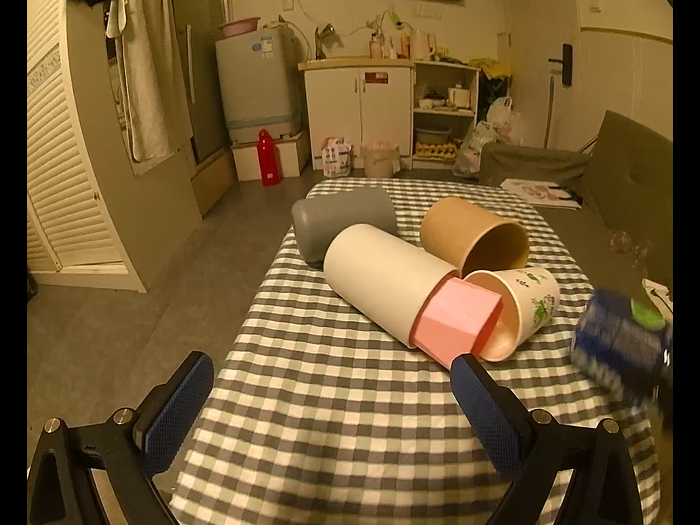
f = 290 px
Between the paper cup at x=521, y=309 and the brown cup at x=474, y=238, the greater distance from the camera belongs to the brown cup.
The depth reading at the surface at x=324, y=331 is 0.24m.
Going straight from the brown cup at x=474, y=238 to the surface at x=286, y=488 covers 0.23m.
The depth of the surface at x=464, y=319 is 0.17m.
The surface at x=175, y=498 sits 0.12m from the camera.
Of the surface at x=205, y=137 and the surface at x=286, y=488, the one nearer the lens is the surface at x=286, y=488.
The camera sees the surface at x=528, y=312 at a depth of 0.18m.
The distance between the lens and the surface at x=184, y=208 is 1.31m.
